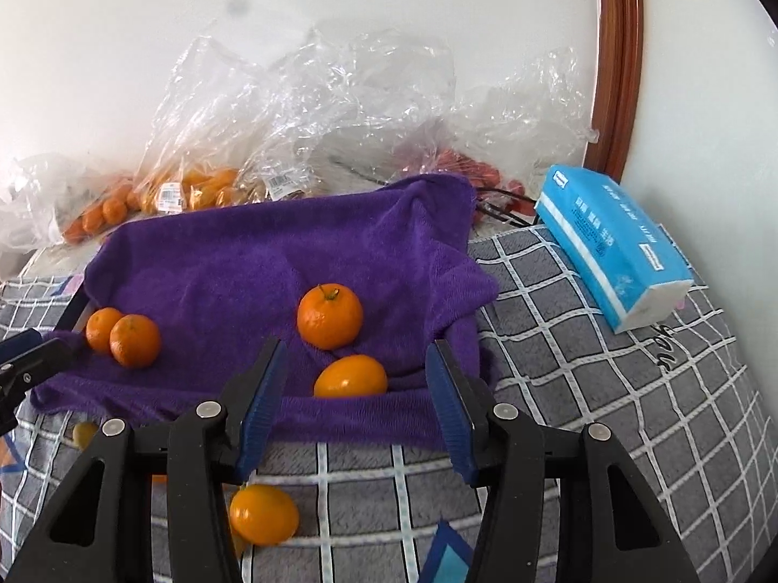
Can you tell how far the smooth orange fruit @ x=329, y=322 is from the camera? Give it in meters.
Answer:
0.200 meters.
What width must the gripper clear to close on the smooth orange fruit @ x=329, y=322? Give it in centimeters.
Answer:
4.2 centimeters.
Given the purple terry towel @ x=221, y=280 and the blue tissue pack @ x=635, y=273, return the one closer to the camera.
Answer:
The blue tissue pack.
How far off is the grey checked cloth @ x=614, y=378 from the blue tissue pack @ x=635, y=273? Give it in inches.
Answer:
2.9 inches.
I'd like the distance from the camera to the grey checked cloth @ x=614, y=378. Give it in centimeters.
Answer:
16.1 centimeters.
